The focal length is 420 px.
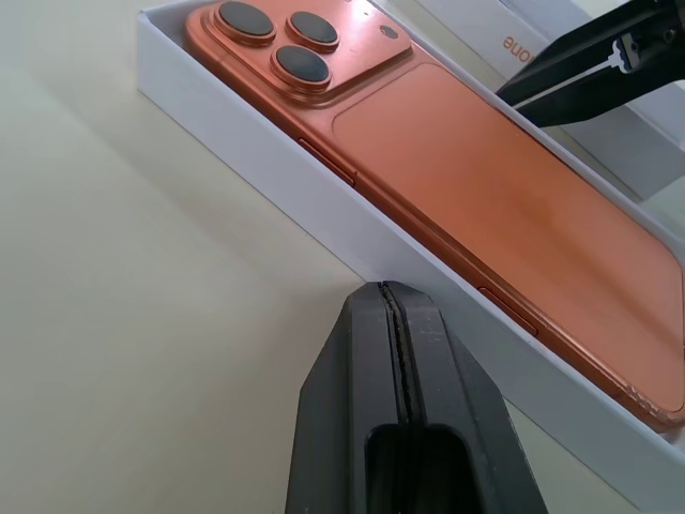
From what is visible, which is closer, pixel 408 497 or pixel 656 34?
pixel 408 497

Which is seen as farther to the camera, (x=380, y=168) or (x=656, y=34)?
(x=656, y=34)

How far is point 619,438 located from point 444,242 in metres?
0.06

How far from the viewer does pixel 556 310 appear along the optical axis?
93 mm

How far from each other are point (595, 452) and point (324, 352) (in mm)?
73

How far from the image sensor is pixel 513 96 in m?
0.16

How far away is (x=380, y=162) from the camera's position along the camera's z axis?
0.10 meters

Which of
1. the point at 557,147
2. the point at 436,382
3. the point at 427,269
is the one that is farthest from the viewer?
the point at 557,147

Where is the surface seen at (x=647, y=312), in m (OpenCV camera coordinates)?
(0.079, 0.014, 0.107)

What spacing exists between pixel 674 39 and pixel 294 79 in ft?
0.44

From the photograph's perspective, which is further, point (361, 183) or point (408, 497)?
point (361, 183)

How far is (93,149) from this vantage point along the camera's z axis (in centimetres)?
10.2

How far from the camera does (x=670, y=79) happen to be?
14.6 centimetres

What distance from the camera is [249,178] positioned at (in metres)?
0.11

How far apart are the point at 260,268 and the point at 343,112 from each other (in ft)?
0.14

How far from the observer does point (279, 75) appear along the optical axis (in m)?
0.10

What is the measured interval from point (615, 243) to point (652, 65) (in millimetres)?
73

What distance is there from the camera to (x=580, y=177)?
13.7 centimetres

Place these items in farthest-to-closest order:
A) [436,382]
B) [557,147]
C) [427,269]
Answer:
[557,147]
[427,269]
[436,382]

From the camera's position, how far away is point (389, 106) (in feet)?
0.37

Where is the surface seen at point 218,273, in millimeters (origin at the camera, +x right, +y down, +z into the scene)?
(-28, 3, 97)

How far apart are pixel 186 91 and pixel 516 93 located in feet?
0.40

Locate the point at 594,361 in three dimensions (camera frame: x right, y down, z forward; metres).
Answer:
(0.054, 0.022, 0.090)
